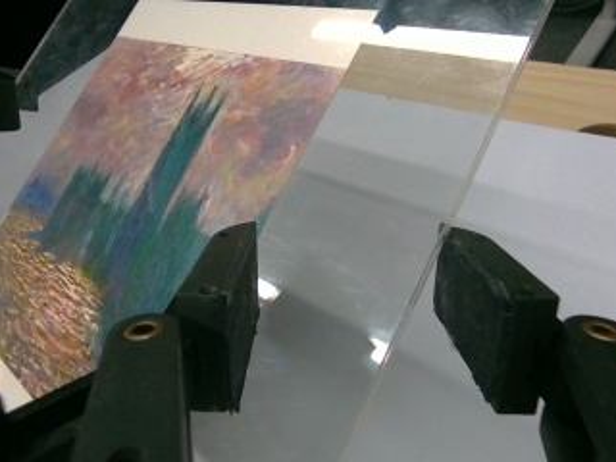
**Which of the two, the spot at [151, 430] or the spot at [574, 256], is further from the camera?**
the spot at [574, 256]

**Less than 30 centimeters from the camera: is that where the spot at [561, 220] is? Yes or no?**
yes

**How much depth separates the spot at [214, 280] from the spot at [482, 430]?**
approximately 9.6 centimeters

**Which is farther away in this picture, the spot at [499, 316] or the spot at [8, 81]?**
the spot at [8, 81]

